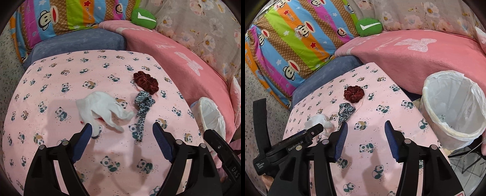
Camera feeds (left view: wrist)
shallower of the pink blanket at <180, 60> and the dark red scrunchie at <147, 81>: The dark red scrunchie.
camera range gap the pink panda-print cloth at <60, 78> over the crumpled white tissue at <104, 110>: 6.2cm.
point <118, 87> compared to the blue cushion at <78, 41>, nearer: Point <118, 87>.
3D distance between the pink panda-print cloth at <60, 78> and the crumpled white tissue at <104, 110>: 19.2cm.
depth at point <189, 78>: 38.4cm.
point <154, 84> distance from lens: 26.3cm.
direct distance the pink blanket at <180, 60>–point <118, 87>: 40.7cm.
